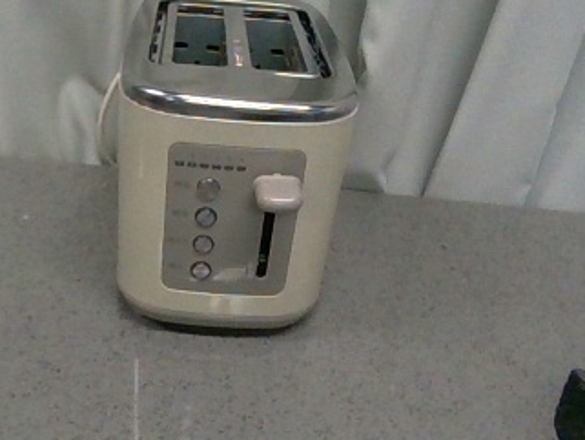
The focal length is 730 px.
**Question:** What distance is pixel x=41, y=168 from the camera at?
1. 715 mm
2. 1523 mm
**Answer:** 1. 715 mm

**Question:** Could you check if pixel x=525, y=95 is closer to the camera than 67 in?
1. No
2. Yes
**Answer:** 2. Yes

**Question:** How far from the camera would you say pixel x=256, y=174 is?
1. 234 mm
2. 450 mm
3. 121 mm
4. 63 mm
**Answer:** 2. 450 mm

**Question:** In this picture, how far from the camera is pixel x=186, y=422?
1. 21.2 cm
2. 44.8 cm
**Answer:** 2. 44.8 cm

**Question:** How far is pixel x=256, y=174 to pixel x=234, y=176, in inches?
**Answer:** 0.5 in.

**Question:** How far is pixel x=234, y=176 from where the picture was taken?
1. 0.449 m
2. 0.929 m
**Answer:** 1. 0.449 m

